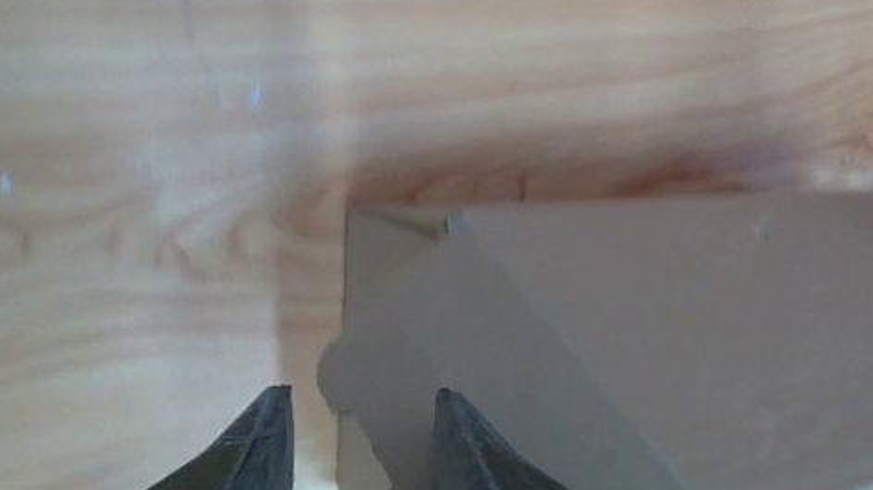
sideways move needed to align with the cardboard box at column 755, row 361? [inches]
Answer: right: 3.2 inches
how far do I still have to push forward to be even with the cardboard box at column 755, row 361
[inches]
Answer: 0.6 inches
